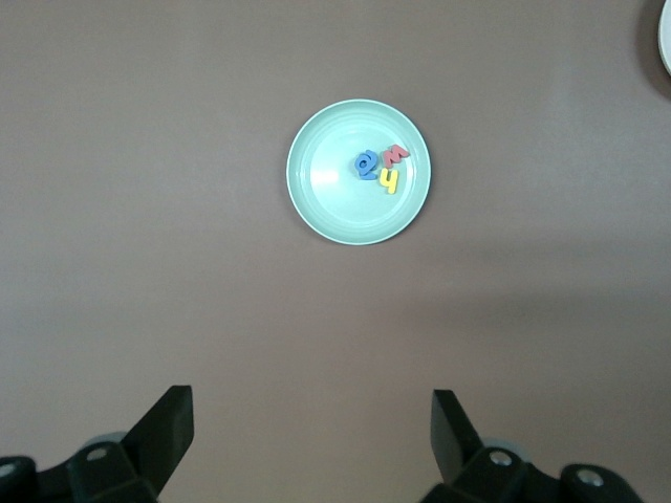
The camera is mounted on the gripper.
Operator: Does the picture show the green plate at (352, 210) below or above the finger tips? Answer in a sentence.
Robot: In the picture, the green plate at (352, 210) is above the finger tips.
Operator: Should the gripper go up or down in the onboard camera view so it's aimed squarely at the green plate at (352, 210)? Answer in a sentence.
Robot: For the jaws to point directly at the green plate, the camera frame direction is up.
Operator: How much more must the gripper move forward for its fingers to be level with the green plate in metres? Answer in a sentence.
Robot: Counting only the direction the gripper points, the green plate is ahead of the jaw tips by 0.432 meters.
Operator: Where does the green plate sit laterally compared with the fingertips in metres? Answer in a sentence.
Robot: Compared with the fingertips, the green plate sits off to the side by 0.030 meters to the right.
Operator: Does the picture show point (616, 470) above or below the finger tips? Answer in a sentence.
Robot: In the picture, point (616, 470) is below the finger tips.
